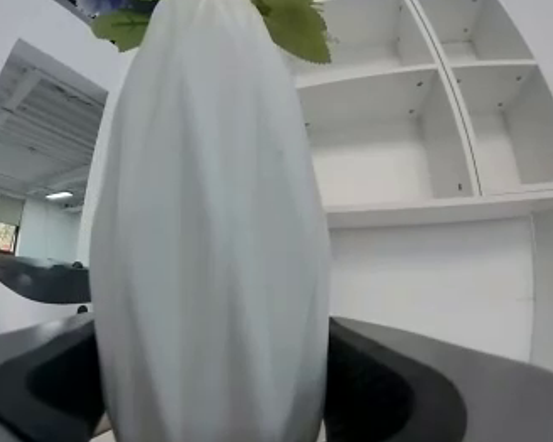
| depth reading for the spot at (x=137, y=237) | 56 mm |
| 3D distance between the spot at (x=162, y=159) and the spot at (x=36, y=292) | 938 mm |
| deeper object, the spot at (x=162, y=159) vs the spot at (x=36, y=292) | The spot at (x=36, y=292) |
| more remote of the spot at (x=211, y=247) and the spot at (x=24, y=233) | The spot at (x=24, y=233) |
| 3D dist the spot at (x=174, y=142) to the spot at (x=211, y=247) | 28 mm |
